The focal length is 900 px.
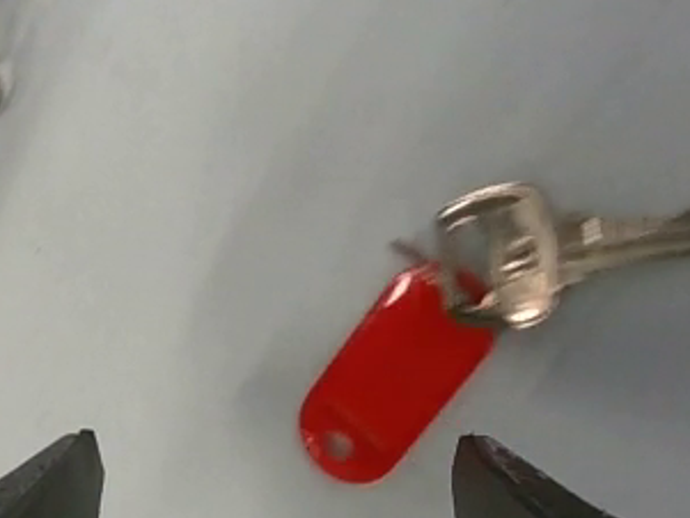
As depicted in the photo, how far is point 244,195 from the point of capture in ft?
0.596

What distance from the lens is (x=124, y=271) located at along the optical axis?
0.637ft

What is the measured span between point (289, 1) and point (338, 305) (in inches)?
2.31

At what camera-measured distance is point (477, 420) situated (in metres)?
0.165

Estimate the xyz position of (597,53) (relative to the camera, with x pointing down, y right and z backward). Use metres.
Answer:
(-0.033, 0.041, -0.155)

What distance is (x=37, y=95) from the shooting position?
201 millimetres

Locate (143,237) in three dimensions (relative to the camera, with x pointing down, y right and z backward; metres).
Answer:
(-0.005, -0.044, -0.192)

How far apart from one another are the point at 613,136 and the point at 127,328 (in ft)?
0.350

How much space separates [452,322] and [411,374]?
0.042 feet

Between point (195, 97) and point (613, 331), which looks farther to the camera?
point (195, 97)

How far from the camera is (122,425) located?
196 mm

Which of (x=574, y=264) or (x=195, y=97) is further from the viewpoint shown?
(x=195, y=97)

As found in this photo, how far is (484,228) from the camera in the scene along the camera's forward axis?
16.1 centimetres

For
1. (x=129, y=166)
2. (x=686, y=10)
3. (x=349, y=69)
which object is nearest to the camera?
(x=686, y=10)

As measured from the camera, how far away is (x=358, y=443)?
0.559ft

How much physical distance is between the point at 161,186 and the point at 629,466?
0.351 ft

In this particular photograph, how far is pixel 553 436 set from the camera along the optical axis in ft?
0.523

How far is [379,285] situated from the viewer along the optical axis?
0.171 metres

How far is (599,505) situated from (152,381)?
0.313 ft

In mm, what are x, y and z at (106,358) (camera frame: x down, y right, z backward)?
(22, -54, -197)

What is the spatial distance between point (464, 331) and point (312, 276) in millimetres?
33

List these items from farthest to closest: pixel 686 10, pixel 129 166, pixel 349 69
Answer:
pixel 129 166 → pixel 349 69 → pixel 686 10

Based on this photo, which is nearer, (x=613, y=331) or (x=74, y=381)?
(x=613, y=331)
